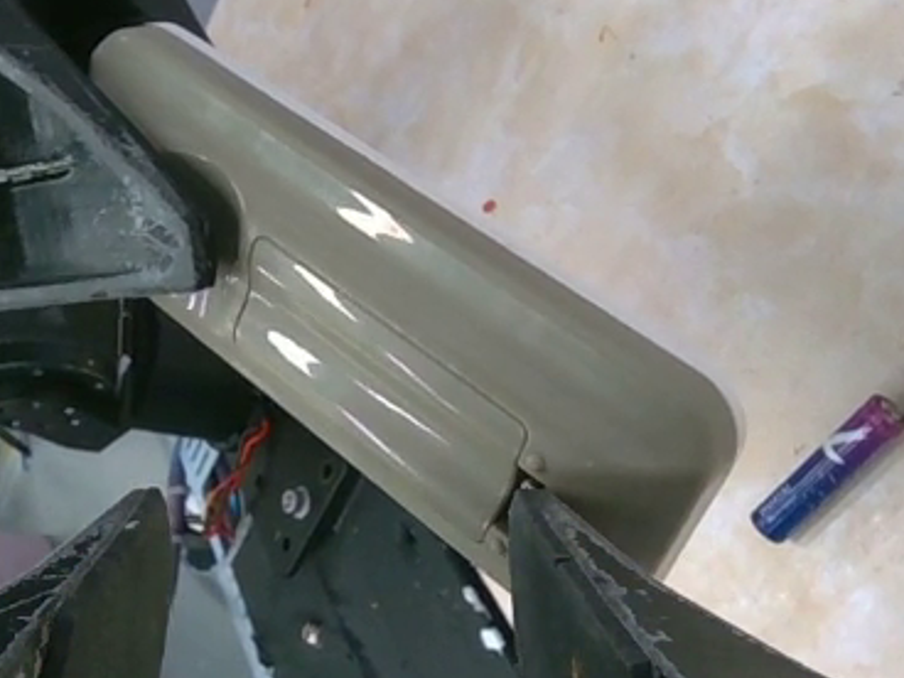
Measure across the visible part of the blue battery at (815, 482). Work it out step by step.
Physical span ≈ 4.3 cm
Edge pixels: (762, 534), (895, 406)
Span in the image = √((895 - 762)² + (534 - 406)²) = 185 px
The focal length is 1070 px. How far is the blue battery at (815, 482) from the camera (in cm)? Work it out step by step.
Depth = focal length · physical span / span in the image = 1070 · 4.3 / 185 = 24.9 cm
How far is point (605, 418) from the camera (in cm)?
13.8
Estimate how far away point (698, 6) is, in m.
0.315
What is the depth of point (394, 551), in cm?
39.5
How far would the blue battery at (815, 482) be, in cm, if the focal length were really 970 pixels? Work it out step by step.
Depth = focal length · physical span / span in the image = 970 · 4.3 / 185 = 22.5 cm
